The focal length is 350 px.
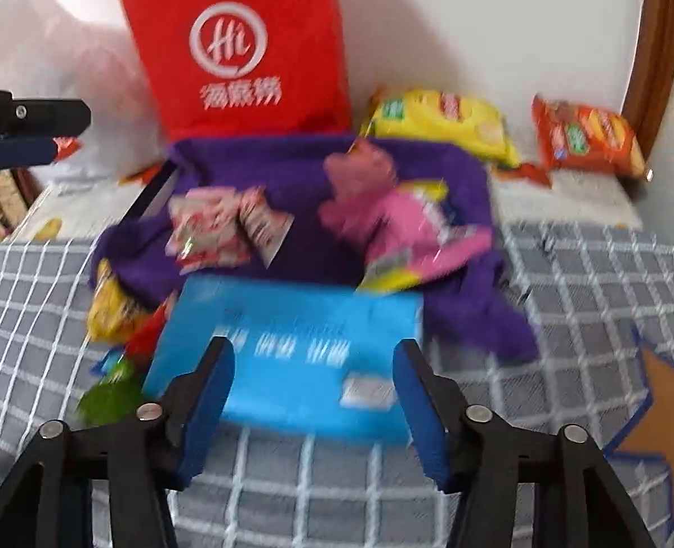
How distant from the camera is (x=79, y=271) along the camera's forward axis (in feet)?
0.961

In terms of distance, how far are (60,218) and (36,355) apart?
0.222 meters

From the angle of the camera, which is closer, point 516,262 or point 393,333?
point 393,333

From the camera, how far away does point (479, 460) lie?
0.211 ft

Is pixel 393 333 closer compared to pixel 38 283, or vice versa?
pixel 393 333

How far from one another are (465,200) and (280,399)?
0.750 feet

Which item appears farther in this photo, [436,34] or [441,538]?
[436,34]

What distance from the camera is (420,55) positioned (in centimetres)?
38.6

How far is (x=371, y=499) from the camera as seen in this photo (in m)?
0.179

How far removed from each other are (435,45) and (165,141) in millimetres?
387

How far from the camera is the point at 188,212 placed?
0.943 ft

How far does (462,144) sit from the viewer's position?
352 millimetres

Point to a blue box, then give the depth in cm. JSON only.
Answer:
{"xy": [295, 352], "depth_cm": 18.1}

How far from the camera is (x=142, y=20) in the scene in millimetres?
250

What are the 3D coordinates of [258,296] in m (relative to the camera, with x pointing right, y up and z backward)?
(-0.047, -0.014, -0.203)

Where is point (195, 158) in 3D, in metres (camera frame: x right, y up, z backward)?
(-0.168, 0.137, -0.372)

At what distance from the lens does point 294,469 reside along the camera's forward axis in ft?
0.633

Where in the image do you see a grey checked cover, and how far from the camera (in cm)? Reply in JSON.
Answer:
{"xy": [362, 521], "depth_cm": 17.1}

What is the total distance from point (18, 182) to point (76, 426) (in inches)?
29.49
